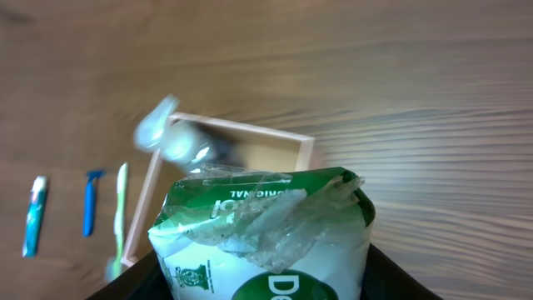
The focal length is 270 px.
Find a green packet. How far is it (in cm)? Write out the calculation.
Position in the image: (260, 233)
Edge pixels: (148, 233), (369, 233)
Size in pixels = 369 - 148 = 221 px
Actual size ≈ 5.4 cm
Distance = focal length · actual size / size in pixels = 270 · 5.4 / 221 = 6.6 cm
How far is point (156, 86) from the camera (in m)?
0.501
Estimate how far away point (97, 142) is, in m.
0.522
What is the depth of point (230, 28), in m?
0.470
